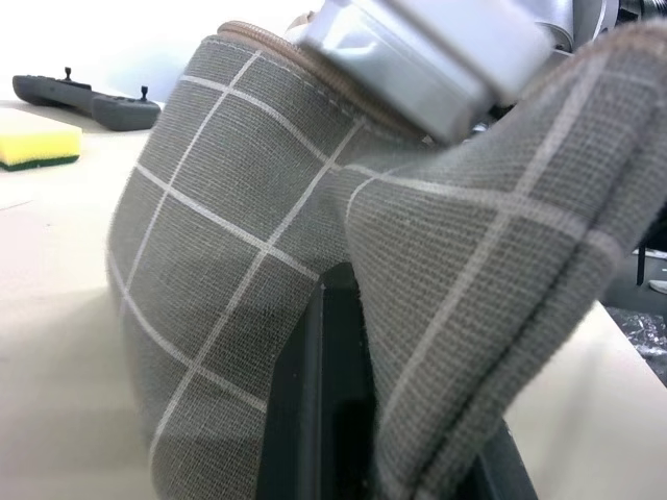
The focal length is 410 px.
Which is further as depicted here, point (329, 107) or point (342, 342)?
point (329, 107)

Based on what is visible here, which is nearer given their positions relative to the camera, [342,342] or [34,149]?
[342,342]

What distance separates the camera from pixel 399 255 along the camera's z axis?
0.198 feet

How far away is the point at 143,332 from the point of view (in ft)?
0.337

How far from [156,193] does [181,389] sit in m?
0.050

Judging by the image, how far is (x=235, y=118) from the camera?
0.331 feet

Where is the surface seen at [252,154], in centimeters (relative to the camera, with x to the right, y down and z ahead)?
(-1.9, -2.3, 10.0)

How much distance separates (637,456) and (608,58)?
20.3 centimetres

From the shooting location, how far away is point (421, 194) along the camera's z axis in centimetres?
6.1

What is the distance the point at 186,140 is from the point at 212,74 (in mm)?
19

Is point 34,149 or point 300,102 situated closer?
point 300,102

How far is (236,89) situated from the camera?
0.102m

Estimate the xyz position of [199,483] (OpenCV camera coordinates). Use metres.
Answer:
(-0.028, 0.050, 0.088)

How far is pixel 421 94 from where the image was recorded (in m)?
0.086

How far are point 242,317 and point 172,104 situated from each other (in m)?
0.064

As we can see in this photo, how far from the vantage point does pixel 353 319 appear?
0.220 ft

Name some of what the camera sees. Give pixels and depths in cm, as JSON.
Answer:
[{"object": "grey plaid pouch", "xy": [240, 207], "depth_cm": 9.9}]

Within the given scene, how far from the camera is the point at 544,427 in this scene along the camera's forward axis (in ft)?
0.620
